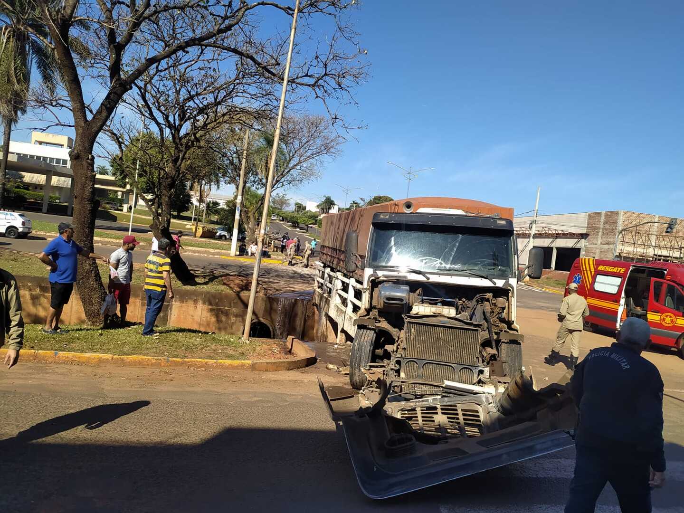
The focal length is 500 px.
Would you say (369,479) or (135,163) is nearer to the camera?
(369,479)

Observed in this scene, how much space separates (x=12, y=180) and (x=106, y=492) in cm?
5266

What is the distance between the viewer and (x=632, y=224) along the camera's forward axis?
38094 millimetres

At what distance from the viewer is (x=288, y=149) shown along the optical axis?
31.8 metres

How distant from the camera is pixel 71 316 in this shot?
1105cm

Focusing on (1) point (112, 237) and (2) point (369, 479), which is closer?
(2) point (369, 479)

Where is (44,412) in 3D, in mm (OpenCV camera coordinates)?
(-3039, 1591, 5105)

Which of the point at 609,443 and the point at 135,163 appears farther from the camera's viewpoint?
the point at 135,163

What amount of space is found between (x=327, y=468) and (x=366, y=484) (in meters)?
0.72

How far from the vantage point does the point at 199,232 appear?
136 feet

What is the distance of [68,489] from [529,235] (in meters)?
48.1

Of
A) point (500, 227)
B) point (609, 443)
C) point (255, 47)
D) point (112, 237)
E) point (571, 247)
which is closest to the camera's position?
point (609, 443)

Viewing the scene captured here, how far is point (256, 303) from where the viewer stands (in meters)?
13.4

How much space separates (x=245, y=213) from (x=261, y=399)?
34.2 m

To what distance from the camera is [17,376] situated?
245 inches

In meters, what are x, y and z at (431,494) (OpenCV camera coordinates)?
(0.74, 1.96, 4.10)

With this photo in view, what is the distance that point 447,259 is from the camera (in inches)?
293

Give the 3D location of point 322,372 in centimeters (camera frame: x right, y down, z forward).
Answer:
(-33, 191, 825)

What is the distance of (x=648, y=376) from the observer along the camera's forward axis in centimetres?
302

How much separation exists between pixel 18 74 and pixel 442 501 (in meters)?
27.0

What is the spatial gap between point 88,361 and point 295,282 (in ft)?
41.4

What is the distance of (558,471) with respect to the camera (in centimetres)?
478

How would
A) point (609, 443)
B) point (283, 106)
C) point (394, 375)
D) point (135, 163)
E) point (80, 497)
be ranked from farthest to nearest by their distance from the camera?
point (135, 163)
point (283, 106)
point (394, 375)
point (80, 497)
point (609, 443)
